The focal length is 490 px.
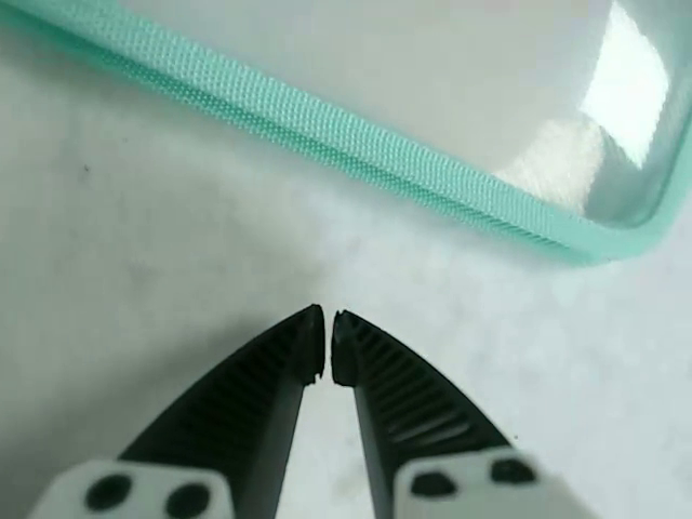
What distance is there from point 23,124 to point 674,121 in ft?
0.713

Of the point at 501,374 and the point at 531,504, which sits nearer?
the point at 531,504

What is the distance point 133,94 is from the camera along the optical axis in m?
0.146

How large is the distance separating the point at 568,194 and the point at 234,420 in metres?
0.136

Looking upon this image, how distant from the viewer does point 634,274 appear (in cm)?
17.8

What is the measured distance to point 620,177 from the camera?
0.176 meters

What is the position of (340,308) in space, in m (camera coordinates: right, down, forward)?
(-0.006, 0.016, 0.157)

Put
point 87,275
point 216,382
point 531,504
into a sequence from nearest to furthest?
point 531,504 → point 216,382 → point 87,275

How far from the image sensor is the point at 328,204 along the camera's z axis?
0.155 meters

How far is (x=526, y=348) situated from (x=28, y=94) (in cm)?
17.3

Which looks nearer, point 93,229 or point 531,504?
point 531,504

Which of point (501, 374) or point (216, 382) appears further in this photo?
point (501, 374)

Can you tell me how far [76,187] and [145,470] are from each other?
9.7 centimetres

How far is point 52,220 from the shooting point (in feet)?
0.460

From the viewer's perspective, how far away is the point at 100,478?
76 mm

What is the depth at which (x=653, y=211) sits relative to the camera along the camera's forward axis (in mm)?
176

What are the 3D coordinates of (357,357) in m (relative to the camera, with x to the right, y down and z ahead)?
(0.000, 0.023, 0.113)

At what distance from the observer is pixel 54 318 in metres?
0.139

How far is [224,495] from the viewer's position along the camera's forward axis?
7.5 cm

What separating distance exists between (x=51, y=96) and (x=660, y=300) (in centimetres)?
21.3

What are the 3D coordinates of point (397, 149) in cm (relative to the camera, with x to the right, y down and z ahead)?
(1.3, -3.5, 15.6)

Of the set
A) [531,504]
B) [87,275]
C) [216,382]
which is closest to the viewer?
[531,504]

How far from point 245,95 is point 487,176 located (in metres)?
0.081
